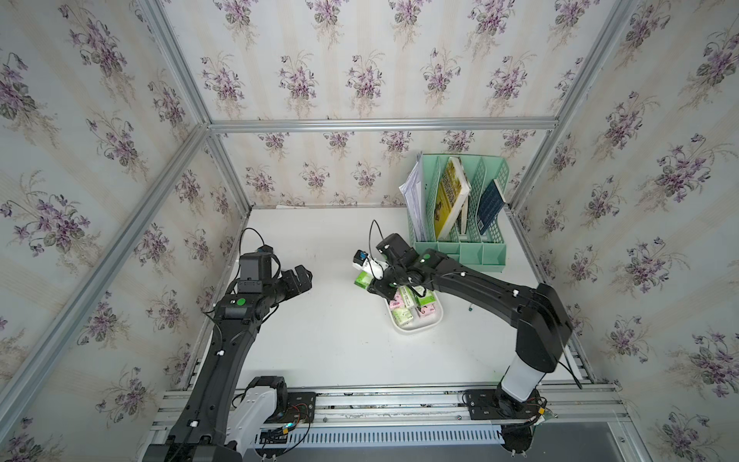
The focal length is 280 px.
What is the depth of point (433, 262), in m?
0.61
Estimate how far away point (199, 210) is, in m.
0.95
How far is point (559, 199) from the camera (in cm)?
100.0
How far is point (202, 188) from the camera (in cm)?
95.9
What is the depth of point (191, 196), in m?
0.91
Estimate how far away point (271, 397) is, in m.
0.62
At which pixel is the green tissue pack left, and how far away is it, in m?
(402, 315), 0.885 m
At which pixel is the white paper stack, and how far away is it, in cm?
(412, 188), 87.9 cm
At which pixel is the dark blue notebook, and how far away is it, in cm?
(492, 202), 106.1 cm
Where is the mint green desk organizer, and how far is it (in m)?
(467, 240), 1.116 m
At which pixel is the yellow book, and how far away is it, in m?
(454, 188), 0.961 m
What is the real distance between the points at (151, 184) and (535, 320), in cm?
92.6
